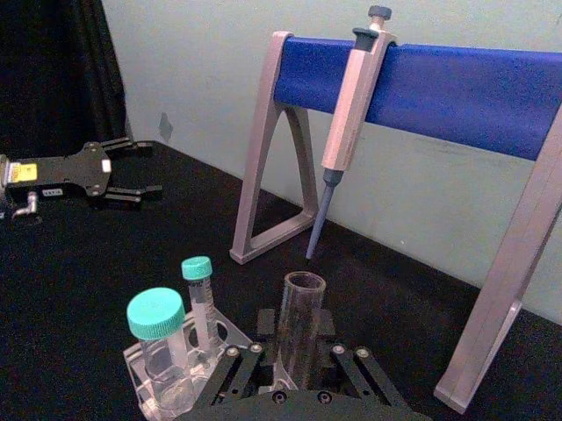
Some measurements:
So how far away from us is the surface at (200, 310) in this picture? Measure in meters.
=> 0.262 m
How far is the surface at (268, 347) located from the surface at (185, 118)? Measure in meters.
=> 0.711 m
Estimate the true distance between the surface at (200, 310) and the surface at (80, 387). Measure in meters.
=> 0.147 m
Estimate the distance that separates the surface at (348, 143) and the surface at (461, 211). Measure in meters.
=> 0.198 m
